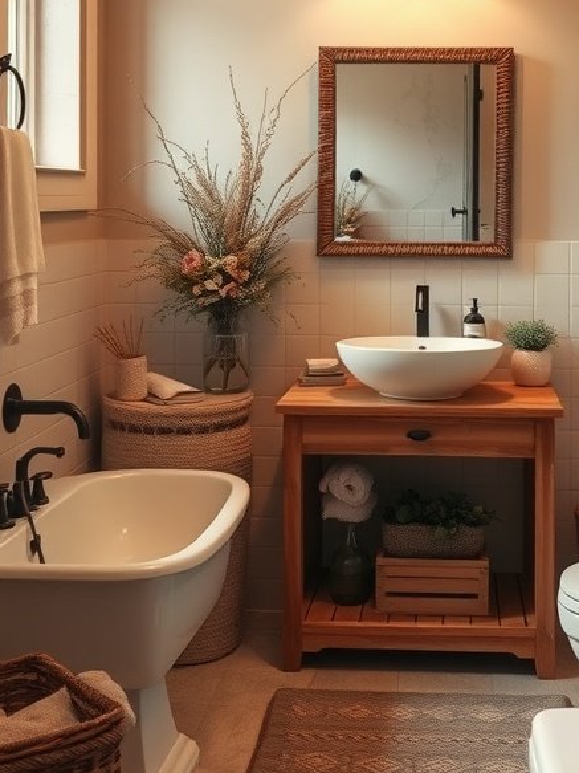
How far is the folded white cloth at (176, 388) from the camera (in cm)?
396.7
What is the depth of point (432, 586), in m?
3.896
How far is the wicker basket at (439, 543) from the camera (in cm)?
393.2
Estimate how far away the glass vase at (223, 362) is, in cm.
402.3
